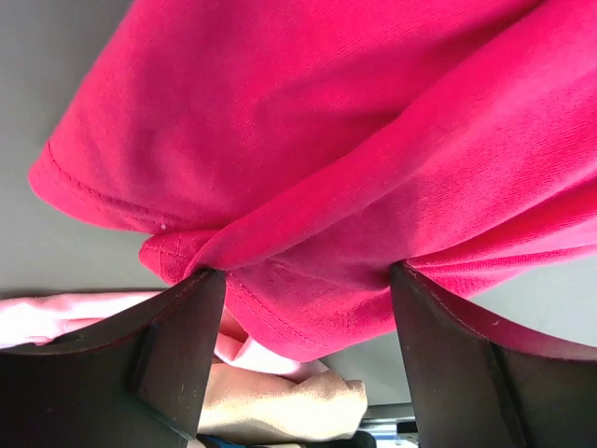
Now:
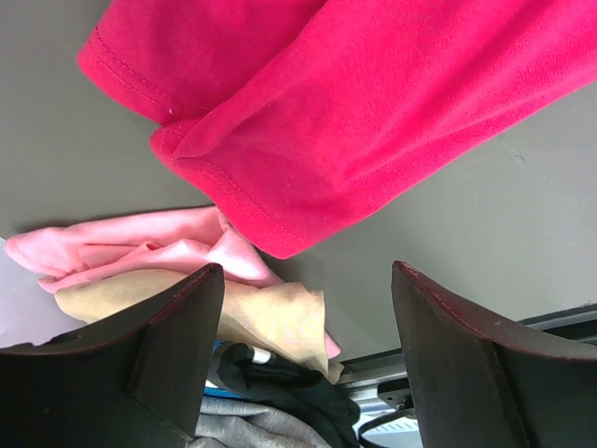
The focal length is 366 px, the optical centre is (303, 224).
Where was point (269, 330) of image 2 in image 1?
[302, 426]
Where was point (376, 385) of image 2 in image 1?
[395, 423]
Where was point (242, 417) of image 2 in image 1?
out of view
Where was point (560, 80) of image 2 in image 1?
out of view
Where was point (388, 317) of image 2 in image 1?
hidden
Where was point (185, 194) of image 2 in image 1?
hidden
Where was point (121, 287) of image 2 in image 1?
hidden
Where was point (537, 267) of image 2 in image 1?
out of view
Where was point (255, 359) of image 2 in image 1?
out of view
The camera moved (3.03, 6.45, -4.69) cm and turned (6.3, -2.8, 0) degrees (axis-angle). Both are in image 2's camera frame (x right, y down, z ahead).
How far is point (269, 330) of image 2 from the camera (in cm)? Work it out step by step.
Same point in image 1: (302, 426)
Lens distortion: small
Without the rotation = (302, 426) rotated by (-6.3, 2.8, 0) degrees = (320, 482)
Disparity in y = 482 - 330 = 152 px
Pixels from centre = 482 - 224 = 258 px
Depth = (focal length * move down - pixels from centre * move ahead) / disparity = (366 * 6.45 - 258 * (-4.69)) / 152 = (2360.7 - (-1210.02)) / 152 = 3570.72 / 152 = 23.5 cm
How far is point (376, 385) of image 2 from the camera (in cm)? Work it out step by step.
Same point in image 1: (395, 423)
Lens distortion: small
Without the rotation = (395, 423) rotated by (-6.3, 2.8, 0) degrees = (422, 482)
Disparity in y = 482 - 385 = 97 px
Pixels from centre = 482 - 224 = 258 px
Depth = (focal length * move down - pixels from centre * move ahead) / disparity = (366 * 6.45 - 258 * (-4.69)) / 97 = (2360.7 - (-1210.02)) / 97 = 3570.72 / 97 = 36.8 cm
